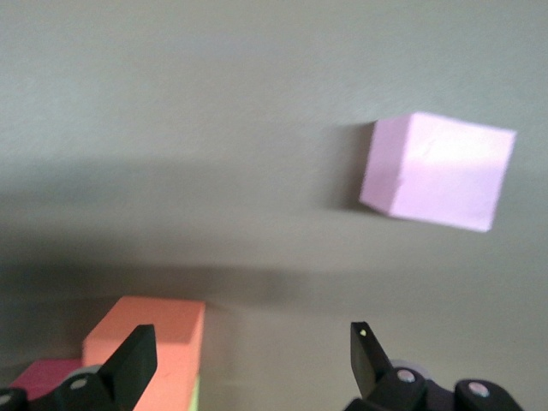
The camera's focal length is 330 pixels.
(1) If I drag the pink block @ (437, 169) straight away from the orange block @ (177, 318), which way does it move in the image, left or right?
(A) right
(B) left
Solution: A
(2) Which direction would be a mistaken instruction for sliding from the orange block @ (177, 318) over to the pink block @ (437, 169) in this image, right or left?
(A) right
(B) left
Solution: B
